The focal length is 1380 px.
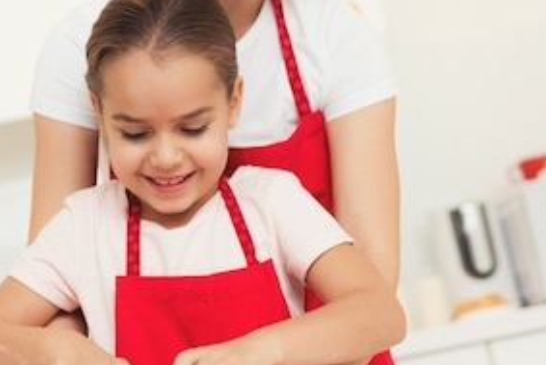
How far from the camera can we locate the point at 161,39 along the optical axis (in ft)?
3.97

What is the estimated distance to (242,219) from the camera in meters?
1.27

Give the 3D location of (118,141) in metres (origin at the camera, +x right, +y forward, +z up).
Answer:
(-0.14, 1.23, 0.04)

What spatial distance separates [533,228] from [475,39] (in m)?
0.56

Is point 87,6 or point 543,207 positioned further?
point 543,207

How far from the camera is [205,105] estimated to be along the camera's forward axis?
1216 mm

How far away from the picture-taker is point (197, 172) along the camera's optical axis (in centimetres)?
124

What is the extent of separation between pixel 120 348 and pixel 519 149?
1.80 metres

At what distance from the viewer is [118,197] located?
1317mm

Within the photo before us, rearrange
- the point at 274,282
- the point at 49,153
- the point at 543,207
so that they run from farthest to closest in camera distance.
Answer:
the point at 543,207, the point at 49,153, the point at 274,282

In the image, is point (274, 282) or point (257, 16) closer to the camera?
point (274, 282)

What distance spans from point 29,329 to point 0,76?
4.56 feet

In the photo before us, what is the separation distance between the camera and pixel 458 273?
8.62 ft

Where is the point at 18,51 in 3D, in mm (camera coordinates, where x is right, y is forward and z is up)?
(-460, 2482, 237)

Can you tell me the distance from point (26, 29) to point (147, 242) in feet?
4.24

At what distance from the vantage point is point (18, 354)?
115 cm

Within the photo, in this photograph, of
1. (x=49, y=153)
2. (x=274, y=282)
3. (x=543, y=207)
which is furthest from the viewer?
(x=543, y=207)

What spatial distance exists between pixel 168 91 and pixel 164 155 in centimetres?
6

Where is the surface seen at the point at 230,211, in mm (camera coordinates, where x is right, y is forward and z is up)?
(-39, 1279, -27)

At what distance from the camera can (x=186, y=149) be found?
3.98 ft

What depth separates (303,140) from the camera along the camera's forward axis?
4.54 feet

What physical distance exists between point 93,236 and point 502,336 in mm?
1141

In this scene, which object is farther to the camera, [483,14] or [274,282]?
[483,14]
